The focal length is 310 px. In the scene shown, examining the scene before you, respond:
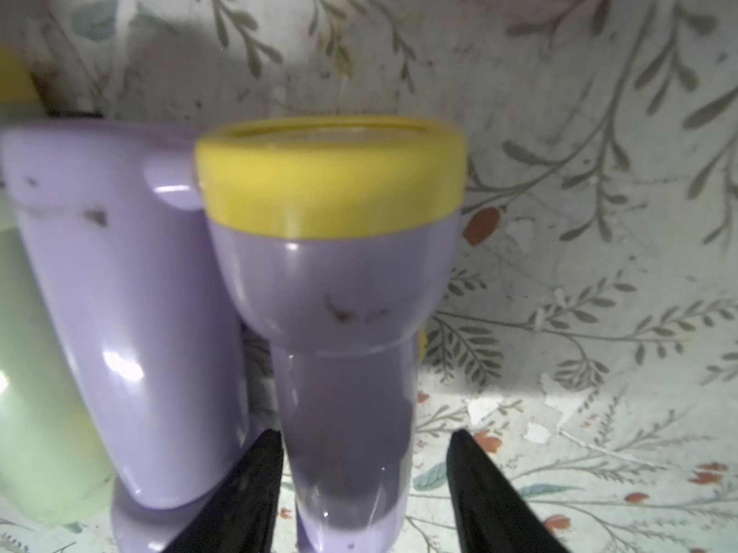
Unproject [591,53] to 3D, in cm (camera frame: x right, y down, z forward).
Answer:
(4.9, -4.6, 6.7)

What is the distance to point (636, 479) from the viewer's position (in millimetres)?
120

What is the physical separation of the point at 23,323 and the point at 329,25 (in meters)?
0.093

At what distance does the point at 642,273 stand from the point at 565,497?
95 mm

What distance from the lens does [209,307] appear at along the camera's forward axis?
0.230 feet

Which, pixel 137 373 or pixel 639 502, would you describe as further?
pixel 639 502

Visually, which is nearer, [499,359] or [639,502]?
[499,359]

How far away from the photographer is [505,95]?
0.072 metres

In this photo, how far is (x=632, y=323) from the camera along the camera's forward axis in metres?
0.093

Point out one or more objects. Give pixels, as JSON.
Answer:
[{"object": "lavender flashlight", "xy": [331, 288]}]

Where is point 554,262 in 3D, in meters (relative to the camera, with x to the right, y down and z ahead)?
(0.052, -0.004, 0.087)

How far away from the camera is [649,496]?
0.123 meters

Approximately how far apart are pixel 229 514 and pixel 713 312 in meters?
0.135

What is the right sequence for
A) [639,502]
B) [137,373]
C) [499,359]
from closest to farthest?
1. [137,373]
2. [499,359]
3. [639,502]

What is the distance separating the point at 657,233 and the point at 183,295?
11.7 cm

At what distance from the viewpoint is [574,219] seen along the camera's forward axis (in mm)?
82

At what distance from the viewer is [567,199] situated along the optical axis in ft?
0.262

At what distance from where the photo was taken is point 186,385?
7.2 cm
